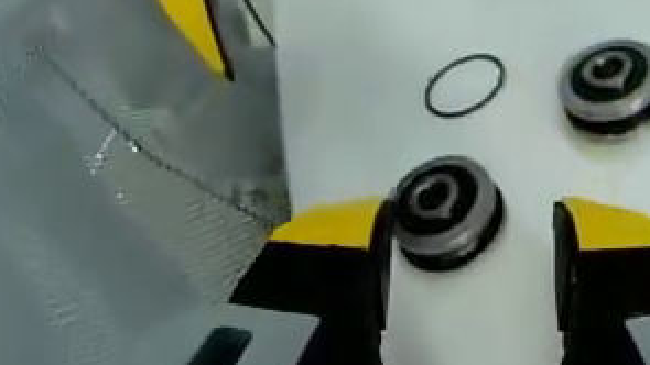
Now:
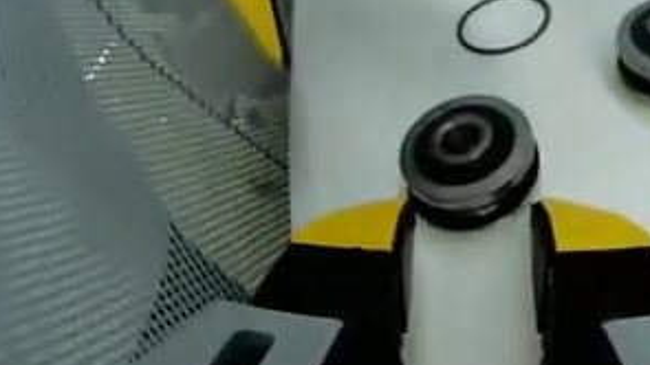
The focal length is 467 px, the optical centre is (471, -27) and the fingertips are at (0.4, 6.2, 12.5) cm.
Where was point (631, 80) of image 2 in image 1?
[577, 122]
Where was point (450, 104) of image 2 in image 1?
[423, 167]
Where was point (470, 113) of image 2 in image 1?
[439, 173]
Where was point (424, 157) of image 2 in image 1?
[404, 214]
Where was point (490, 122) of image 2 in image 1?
[456, 179]
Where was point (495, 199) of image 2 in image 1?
[467, 242]
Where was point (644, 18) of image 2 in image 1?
[580, 68]
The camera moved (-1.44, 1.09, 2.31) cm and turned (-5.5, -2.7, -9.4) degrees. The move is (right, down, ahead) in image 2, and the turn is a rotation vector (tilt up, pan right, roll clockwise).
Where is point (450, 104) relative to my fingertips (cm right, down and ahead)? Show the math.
Match in image 1: (423, 167)
Lens distortion: too large to triangulate
Depth: about 14.9 cm
Right of the camera = (x - centre x) * depth / focal length = (450 - 471) * 14.9 / 467 = -0.7 cm
Down from the camera = (y - centre y) * depth / focal length = (104 - (-27)) * 14.9 / 467 = 4.2 cm
Offset = (right, down, depth) - fingertips = (-0.7, 4.2, 14.9) - (0.4, 6.2, 12.5) = (-1.1, -2.0, 2.4) cm
Is that point where the fingertips would close? no
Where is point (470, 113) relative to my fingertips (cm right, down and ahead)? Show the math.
Match in image 1: (439, 173)
Lens distortion: too large to triangulate
Depth: about 14.2 cm
Right of the camera = (x - centre x) * depth / focal length = (470 - 471) * 14.2 / 467 = 0.0 cm
Down from the camera = (y - centre y) * depth / focal length = (113 - (-27)) * 14.2 / 467 = 4.3 cm
Offset = (right, down, depth) - fingertips = (0.0, 4.3, 14.2) - (0.4, 6.2, 12.5) = (-0.4, -1.9, 1.7) cm
Is that point where the fingertips would close? no
